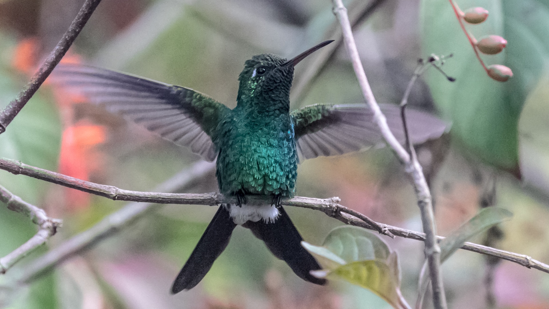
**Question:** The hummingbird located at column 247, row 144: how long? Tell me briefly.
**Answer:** close to 10.8 cm

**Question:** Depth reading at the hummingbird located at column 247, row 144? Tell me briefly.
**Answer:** Roughly 16.1 cm.

